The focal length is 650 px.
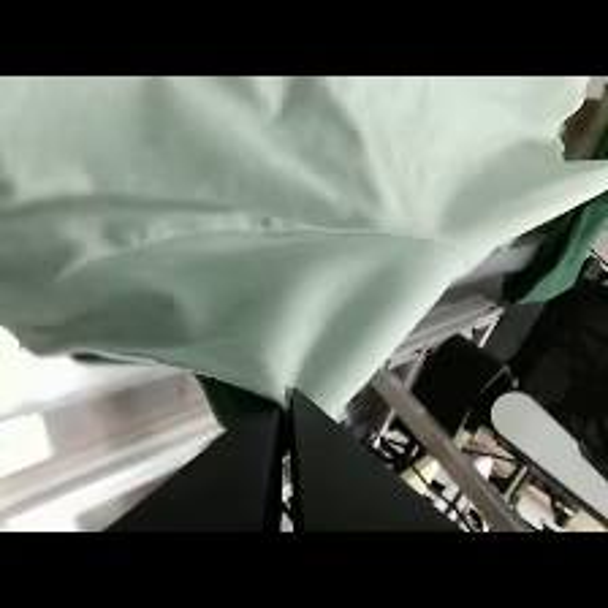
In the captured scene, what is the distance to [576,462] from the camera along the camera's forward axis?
68.8 centimetres

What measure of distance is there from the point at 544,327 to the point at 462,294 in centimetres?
104.3

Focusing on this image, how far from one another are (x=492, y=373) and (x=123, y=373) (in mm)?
485

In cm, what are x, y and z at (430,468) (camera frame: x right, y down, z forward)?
(18.6, 19.5, 82.7)

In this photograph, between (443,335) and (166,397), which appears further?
(443,335)

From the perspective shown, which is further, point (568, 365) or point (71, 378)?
point (568, 365)

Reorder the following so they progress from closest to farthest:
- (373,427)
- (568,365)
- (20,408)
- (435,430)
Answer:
(20,408) < (435,430) < (373,427) < (568,365)

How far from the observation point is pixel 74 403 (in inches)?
14.86

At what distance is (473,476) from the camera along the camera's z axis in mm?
530

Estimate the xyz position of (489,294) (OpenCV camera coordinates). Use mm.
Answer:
(290, -28, 916)

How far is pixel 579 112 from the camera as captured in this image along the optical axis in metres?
0.765

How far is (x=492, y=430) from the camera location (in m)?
0.734

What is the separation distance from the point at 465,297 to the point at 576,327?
3.370 feet

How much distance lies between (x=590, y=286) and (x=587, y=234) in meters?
0.875

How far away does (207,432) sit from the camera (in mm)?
475

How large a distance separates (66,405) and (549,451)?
0.533 m

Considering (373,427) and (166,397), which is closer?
(166,397)

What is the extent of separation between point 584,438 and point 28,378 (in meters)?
1.584

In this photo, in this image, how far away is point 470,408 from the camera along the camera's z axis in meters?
0.737

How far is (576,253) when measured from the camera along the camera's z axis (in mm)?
994

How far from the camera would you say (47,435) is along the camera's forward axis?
376 mm

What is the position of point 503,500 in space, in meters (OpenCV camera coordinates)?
(0.177, 0.150, 0.523)

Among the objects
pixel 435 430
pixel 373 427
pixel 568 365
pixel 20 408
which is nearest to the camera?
pixel 20 408
